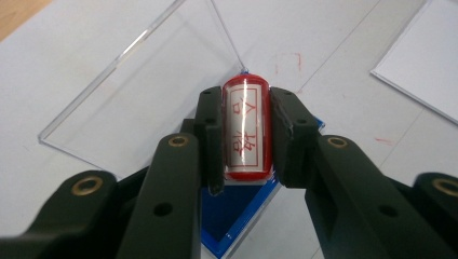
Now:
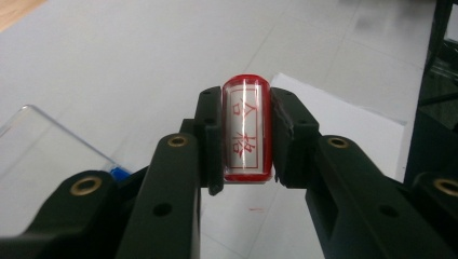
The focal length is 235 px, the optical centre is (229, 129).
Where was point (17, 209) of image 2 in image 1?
[154, 96]
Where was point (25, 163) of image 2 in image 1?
[158, 58]
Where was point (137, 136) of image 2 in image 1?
[261, 48]
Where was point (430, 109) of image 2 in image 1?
out of view
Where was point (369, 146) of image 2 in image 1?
out of view
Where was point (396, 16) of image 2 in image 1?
out of view
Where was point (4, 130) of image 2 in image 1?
[141, 26]
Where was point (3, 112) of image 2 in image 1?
[139, 10]
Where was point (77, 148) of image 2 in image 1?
[203, 51]
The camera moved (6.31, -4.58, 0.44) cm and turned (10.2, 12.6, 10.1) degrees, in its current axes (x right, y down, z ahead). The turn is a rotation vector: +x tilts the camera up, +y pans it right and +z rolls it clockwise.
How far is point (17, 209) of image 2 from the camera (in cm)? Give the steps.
In image 1: (154, 96)
Lens distortion: small
Corrected for the turn = (154, 96) rotated by (-10.2, -12.6, -10.1) degrees = (91, 157)
Shift in x = 91 - 17 = 74 px
Pixels from centre = 91 - 229 = -138 px
Depth = (focal length · move right - pixels from centre · move ahead) / shift = (235 · 6.31 - (-138) · 0.44) / 74 = (1482.85 - (-60.72)) / 74 = 1543.57 / 74 = 20.9 cm
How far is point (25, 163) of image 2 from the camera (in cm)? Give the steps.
In image 1: (158, 58)
Lens distortion: small
Corrected for the turn = (158, 58) rotated by (-10.2, -12.6, -10.1) degrees = (91, 116)
Shift in x = 91 - 25 = 66 px
Pixels from centre = 91 - 229 = -138 px
Depth = (focal length · move right - pixels from centre · move ahead) / shift = (235 · 6.31 - (-138) · 0.44) / 66 = (1482.85 - (-60.72)) / 66 = 1543.57 / 66 = 23.4 cm
